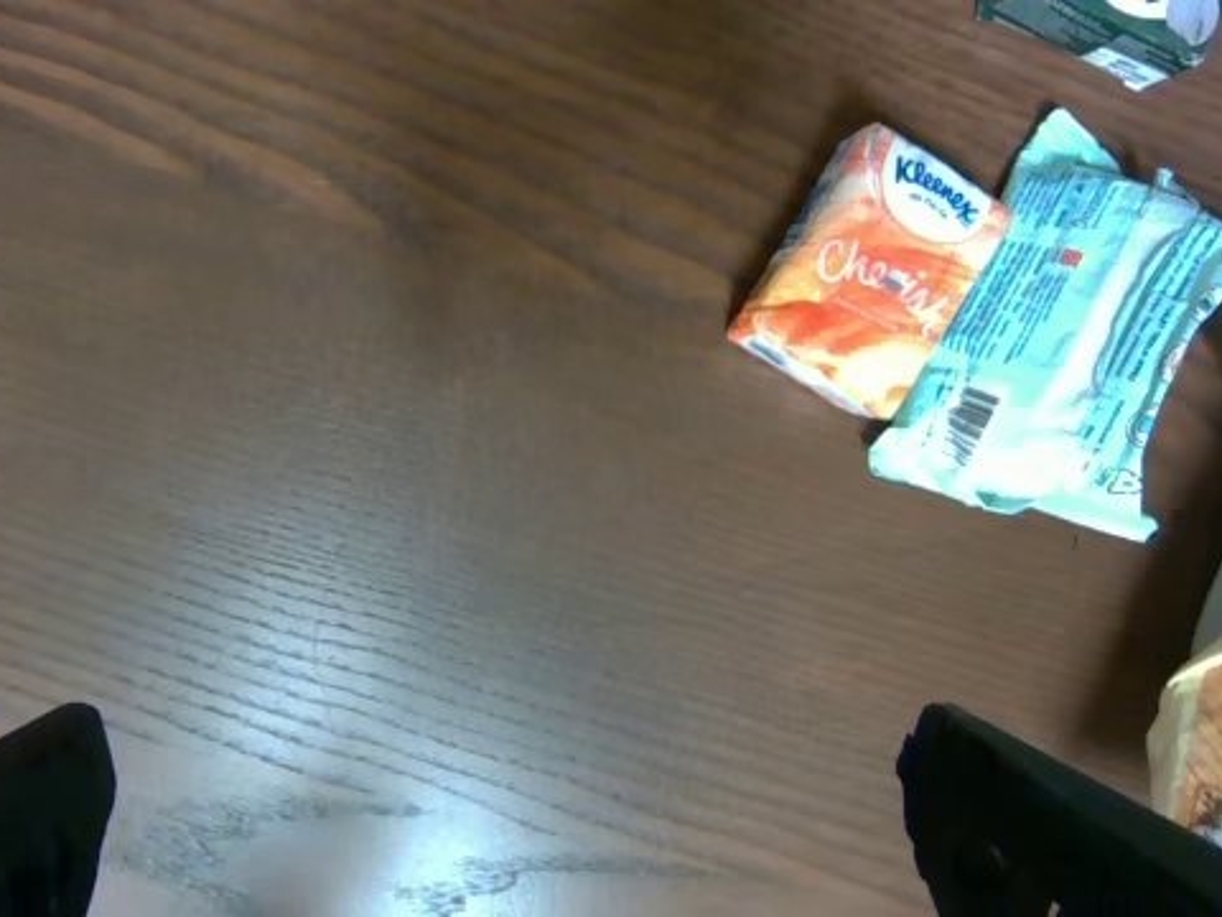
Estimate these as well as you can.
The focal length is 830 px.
> With columns numbered from the left edge, is the column shift that would bring the green box @ column 1141, row 39 to the centre positive or negative?
negative
> If you slide a card upward over the picture from the bottom, which of the orange Kleenex pack or the green packet @ column 1017, row 434 disappears sooner?
the green packet
> Which direction, left or right, would you tug the orange Kleenex pack to get it nearer the middle of the image?
left
